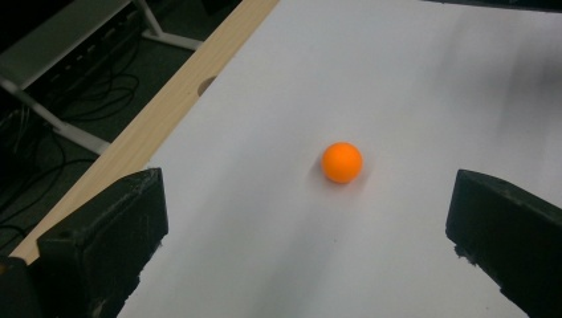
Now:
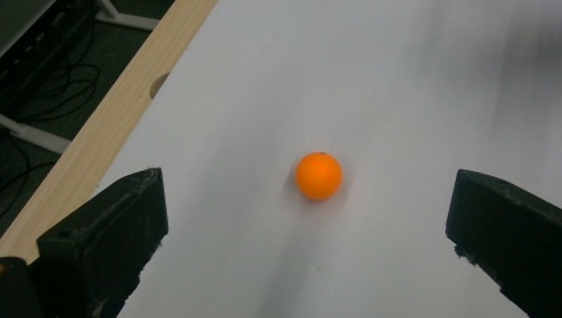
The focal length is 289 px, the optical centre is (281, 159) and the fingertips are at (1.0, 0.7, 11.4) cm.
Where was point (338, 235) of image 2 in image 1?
[354, 216]
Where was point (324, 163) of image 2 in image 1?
[347, 151]
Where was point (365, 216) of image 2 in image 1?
[379, 203]
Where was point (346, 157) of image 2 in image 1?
[367, 149]
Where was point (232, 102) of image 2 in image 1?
[270, 102]
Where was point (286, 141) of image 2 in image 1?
[315, 135]
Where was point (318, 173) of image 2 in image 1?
[342, 159]
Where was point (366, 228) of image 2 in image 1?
[379, 213]
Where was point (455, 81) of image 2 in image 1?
[466, 94]
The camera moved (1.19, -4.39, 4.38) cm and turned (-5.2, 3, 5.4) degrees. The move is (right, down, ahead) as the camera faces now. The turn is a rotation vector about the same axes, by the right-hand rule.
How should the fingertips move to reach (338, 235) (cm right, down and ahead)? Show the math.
Same point in image 1: (354, 216)
Lens distortion: small
Corrected for the turn = (354, 216) rotated by (5.2, -3, -5.4) degrees = (341, 182)
Parallax in y = 182 − 235 = -53 px
Pixels from centre = 182 − 159 = 23 px
Depth = (focal length × move down − pixels from centre × move ahead) / parallax = (289 × (-4.39) − 23 × 4.38) / (-53) = (-1268.71 − 100.74) / (-53) = -1369.45 / (-53) = 25.8 cm
Right of the camera = (x − centre x) × depth / focal length = (338 − 281) × 25.8 / 289 = 5.1 cm
Down from the camera = (y − centre y) × depth / focal length = (235 − 159) × 25.8 / 289 = 6.8 cm
From the fingertips = (right, down, depth) − fingertips = (5.1, 6.8, 25.8) − (1.0, 0.7, 11.4) = (4.1, 6.1, 14.4) cm
Would closing now pinch that exact spot? no
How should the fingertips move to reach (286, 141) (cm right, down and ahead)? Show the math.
Same point in image 1: (315, 135)
Lens distortion: small
Corrected for the turn = (315, 135) rotated by (5.2, -3, -5.4) degrees = (296, 106)
Parallax in y = 106 − 141 = -35 px
Pixels from centre = 106 − 159 = -53 px
Depth = (focal length × move down − pixels from centre × move ahead) / parallax = (289 × (-4.39) − (-53) × 4.38) / (-35) = (-1268.71 − (-232.14)) / (-35) = -1036.57 / (-35) = 29.6 cm
Right of the camera = (x − centre x) × depth / focal length = (286 − 281) × 29.6 / 289 = 0.5 cm
Down from the camera = (y − centre y) × depth / focal length = (141 − 159) × 29.6 / 289 = -1.8 cm
From the fingertips = (right, down, depth) − fingertips = (0.5, -1.8, 29.6) − (1.0, 0.7, 11.4) = (-0.5, -2.5, 18.2) cm
Would closing now pinch that exact spot? no
